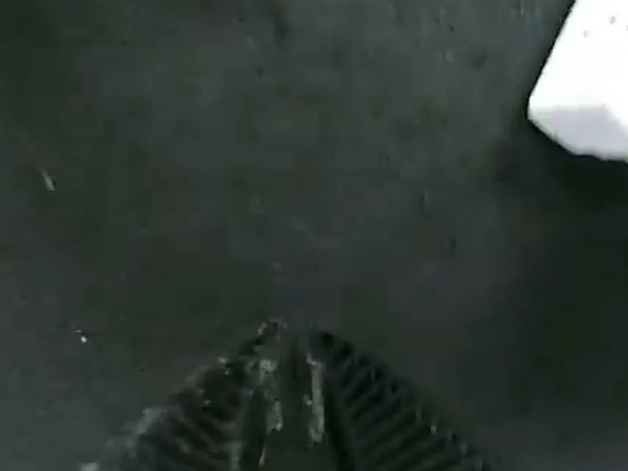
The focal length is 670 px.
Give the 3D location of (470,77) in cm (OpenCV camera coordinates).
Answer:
(3.6, -3.7, 15.4)

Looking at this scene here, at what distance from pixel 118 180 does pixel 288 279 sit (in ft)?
0.124

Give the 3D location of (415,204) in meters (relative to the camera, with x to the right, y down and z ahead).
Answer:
(0.023, -0.007, 0.148)

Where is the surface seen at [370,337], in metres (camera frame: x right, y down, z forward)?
(0.012, 0.022, 0.144)

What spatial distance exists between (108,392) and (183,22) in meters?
0.070

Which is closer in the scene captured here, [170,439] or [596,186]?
[170,439]

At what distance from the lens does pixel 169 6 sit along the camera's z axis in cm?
12.8

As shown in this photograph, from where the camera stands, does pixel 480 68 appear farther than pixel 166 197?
Yes

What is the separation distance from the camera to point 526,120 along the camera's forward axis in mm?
160

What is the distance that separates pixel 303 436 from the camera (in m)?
0.139

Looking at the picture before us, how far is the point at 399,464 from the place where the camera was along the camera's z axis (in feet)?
0.310

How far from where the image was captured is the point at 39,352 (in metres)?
0.120

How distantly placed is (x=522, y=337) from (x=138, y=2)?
0.365ft

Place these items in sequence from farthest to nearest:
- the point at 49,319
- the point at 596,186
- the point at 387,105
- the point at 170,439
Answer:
the point at 596,186
the point at 387,105
the point at 49,319
the point at 170,439

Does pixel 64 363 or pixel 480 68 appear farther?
pixel 480 68

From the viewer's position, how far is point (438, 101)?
151mm

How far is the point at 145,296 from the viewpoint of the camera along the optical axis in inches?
4.98

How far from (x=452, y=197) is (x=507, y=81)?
0.104ft

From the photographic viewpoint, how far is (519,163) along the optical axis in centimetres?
15.9

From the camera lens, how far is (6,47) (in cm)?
11.8

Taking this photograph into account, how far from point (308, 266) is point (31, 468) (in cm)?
6.2

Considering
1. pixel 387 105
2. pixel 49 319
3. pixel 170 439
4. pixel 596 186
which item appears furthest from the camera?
pixel 596 186
